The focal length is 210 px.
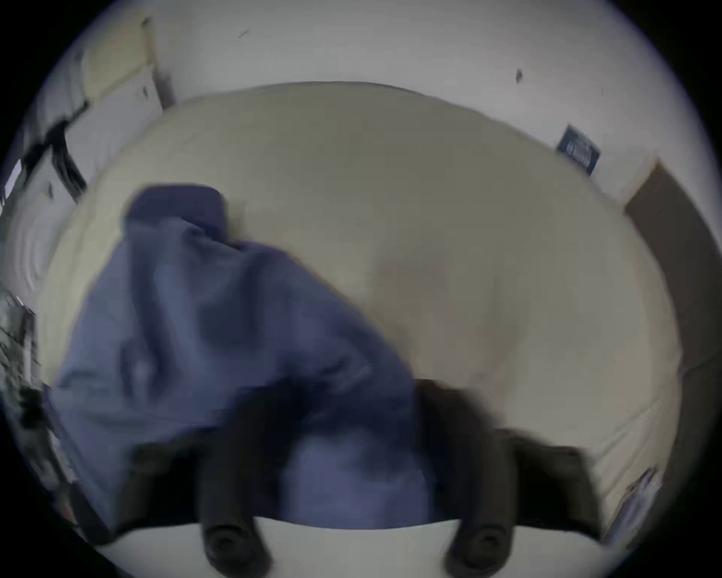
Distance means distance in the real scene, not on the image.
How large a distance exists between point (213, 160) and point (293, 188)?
153mm

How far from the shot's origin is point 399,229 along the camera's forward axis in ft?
0.49

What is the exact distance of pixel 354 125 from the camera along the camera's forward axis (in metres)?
0.23

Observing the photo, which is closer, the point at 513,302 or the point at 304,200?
the point at 513,302

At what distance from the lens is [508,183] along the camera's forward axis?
0.648 ft

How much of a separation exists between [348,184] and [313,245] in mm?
70

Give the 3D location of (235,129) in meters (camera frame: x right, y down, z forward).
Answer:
(-0.204, -0.260, 0.243)

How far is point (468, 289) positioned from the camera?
0.13 meters

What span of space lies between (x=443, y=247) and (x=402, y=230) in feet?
0.11

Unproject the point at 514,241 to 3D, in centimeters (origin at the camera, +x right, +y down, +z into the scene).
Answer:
(13.7, -4.3, 15.7)

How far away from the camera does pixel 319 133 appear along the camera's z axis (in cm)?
21.9

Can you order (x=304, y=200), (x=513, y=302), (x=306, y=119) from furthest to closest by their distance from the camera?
(x=306, y=119), (x=304, y=200), (x=513, y=302)

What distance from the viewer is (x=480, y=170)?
0.20 metres

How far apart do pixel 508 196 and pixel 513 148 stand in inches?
8.13

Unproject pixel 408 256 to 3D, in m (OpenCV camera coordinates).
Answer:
(0.032, -0.023, 0.141)

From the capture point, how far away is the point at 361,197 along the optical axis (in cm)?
16.2

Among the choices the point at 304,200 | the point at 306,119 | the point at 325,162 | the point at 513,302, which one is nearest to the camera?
the point at 513,302

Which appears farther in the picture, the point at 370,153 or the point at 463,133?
the point at 463,133

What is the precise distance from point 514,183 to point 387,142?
6.58 inches

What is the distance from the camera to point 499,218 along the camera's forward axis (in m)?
0.17

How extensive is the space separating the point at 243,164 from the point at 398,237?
7.48 inches

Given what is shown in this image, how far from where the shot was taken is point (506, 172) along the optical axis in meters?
0.21

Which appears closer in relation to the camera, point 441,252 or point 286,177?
point 441,252
